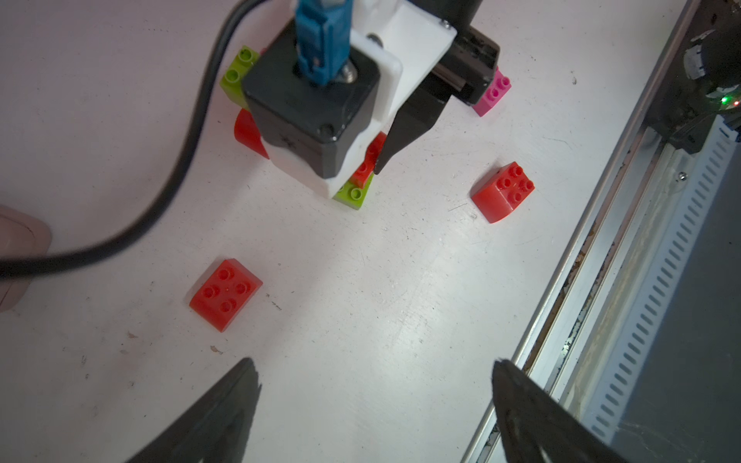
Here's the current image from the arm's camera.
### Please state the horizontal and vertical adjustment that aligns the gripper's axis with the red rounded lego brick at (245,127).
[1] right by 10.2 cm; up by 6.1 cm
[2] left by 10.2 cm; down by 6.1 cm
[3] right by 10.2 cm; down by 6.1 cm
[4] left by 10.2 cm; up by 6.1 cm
4

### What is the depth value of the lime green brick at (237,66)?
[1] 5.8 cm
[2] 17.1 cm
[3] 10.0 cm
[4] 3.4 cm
2

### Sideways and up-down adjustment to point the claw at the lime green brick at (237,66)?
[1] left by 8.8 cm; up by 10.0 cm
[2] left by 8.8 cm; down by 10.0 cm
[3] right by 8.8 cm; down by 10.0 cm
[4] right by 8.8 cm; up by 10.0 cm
1

